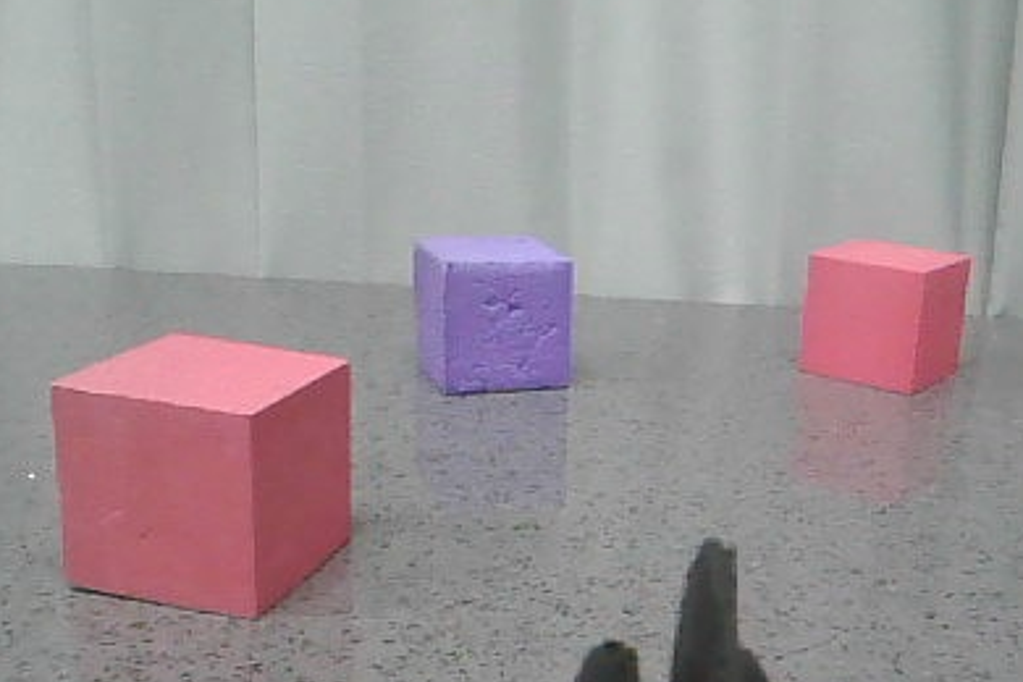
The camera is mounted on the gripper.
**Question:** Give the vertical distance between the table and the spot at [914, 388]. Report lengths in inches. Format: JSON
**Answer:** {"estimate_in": 0.0}

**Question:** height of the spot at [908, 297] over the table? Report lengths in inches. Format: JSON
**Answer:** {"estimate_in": 1.8}

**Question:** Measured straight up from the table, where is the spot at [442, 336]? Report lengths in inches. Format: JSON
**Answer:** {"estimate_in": 1.0}

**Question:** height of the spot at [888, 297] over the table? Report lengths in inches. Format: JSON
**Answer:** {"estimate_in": 1.8}

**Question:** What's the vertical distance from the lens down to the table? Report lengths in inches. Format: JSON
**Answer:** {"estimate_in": 6.7}

